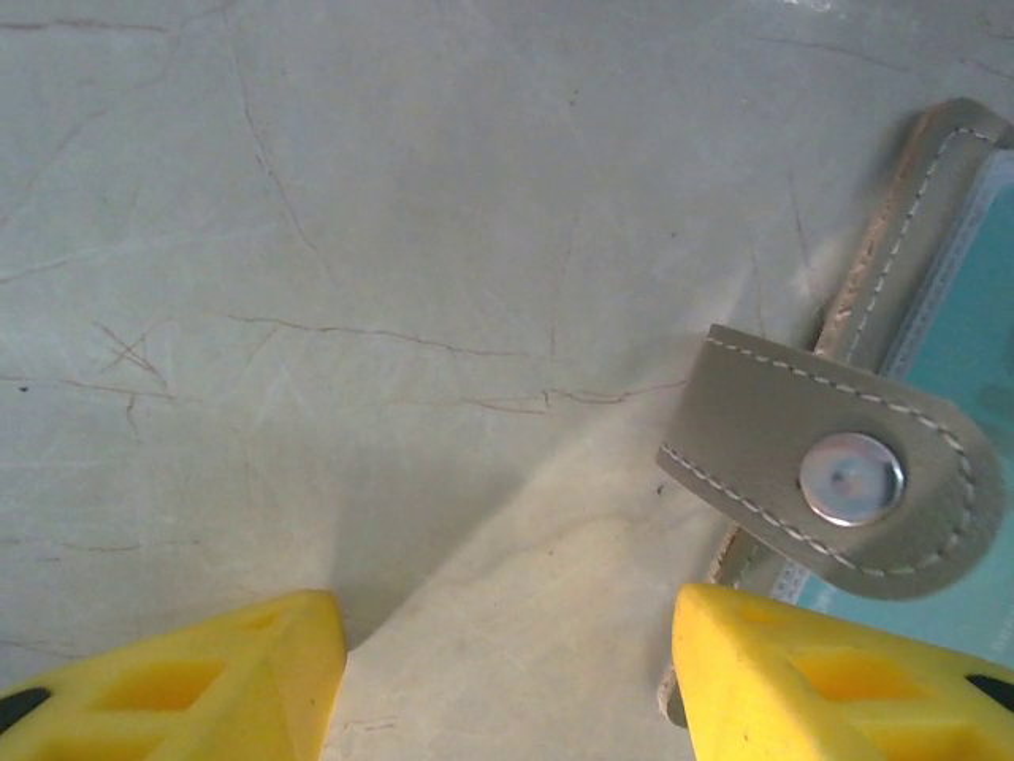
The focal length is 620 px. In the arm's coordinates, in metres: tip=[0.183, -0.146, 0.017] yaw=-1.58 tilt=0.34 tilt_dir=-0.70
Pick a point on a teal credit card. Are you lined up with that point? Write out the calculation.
Teal credit card: pixel (953, 352)
Spot straight below the gripper: (497, 605)
Gap right in the picture ≈ 0.070 m
Gap up in the picture ≈ 0.038 m
Picture right, in the arm's axes = (cos(yaw), sin(yaw)) = (cos(-1.58), sin(-1.58)) = (-0.009, -1.000)
Picture up, in the arm's axes = (-sin(yaw), cos(yaw)) = (1.000, -0.009)
Move = gap right × picture right + gap up × picture up = 0.070 × (-0.009, -1.000) + 0.038 × (1.000, -0.009) = (0.037, -0.070) m
New position = tip + move = (0.183, -0.146) + (0.037, -0.070) = (0.220, -0.216) m
Distance to move = √(0.037² + (-0.070)²) = 0.079 m
Lined up (within 0.02 m)? 0.079 ≥ 0.02, so no
